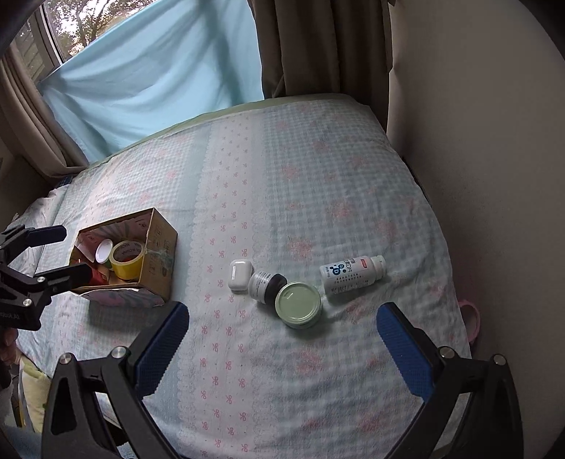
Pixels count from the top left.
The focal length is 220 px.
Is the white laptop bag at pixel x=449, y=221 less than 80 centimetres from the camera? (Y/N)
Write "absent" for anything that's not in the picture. absent
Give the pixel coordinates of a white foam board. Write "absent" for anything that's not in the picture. absent
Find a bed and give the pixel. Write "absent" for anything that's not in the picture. x=317, y=174
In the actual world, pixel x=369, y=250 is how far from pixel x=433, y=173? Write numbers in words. forty-one centimetres
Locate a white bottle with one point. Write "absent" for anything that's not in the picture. x=351, y=274
